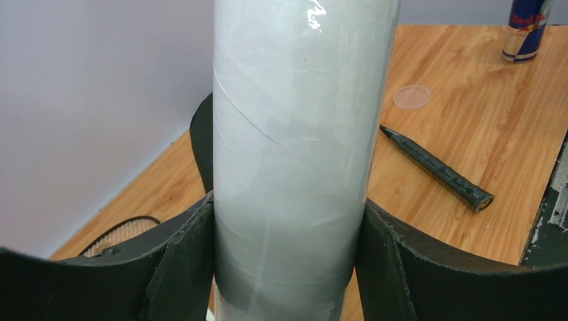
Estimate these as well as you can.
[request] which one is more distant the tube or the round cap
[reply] The round cap.
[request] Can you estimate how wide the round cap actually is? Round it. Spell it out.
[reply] Six centimetres.
